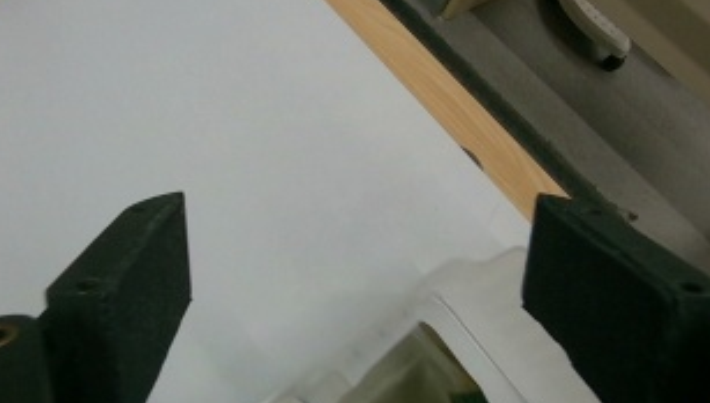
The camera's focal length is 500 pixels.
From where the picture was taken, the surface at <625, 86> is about 176.9 cm away.
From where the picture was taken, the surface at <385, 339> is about 35.6 cm away.
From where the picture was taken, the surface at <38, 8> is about 38.6 cm away.
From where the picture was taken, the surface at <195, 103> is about 39.6 cm away.
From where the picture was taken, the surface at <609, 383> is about 8.5 cm away.
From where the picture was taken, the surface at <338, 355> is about 33.8 cm away.
